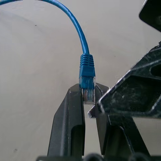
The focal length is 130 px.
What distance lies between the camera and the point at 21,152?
0.104 meters

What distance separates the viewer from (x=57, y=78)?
15.6cm

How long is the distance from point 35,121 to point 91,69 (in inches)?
2.86

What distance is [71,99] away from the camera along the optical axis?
2.97 inches

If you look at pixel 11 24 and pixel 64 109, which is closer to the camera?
pixel 64 109

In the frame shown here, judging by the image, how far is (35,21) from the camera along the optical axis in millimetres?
202

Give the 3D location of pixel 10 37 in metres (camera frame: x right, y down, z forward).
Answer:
(-0.093, -0.058, 0.173)

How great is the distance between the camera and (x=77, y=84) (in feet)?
0.307

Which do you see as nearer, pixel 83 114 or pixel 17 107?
pixel 83 114

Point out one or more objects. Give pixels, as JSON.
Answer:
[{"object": "blue cable", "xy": [81, 37]}]

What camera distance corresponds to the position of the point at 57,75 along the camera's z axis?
0.523 ft

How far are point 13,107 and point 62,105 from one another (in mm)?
75

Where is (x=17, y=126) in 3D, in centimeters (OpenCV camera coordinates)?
(-5.6, 4.1, 11.5)

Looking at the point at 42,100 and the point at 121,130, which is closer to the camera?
the point at 121,130

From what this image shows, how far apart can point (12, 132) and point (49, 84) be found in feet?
0.201

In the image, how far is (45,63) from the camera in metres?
0.165

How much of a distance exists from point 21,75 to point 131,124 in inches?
4.92

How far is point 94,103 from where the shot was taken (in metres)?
0.088
